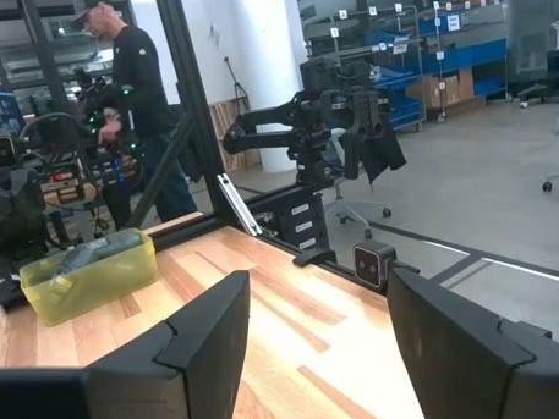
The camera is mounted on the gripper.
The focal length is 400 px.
Operator: Pixel <66, 343> vs pixel <336, 376>: is the first one nearer the camera? Write 1 for yes and 0 for no.
Robot: 0
Operator: Work out whether pixel <470, 213> or pixel <306, 230> is the more distant one.
Robot: pixel <470, 213>
Operator: Depth comparison between pixel <522, 34> and pixel <333, 91>: which is farther?
Robot: pixel <522, 34>
Operator: Camera-to-pixel <480, 18> range in cm? Number only.
Robot: 349.5
Operator: In three-dimensional space, how far apart are pixel <470, 213> and pixel <480, 18> in cm? Number only.
Robot: 241.3
Operator: distance between pixel <66, 343> and pixel <522, 34> in cm? Number only.
Robot: 418.2
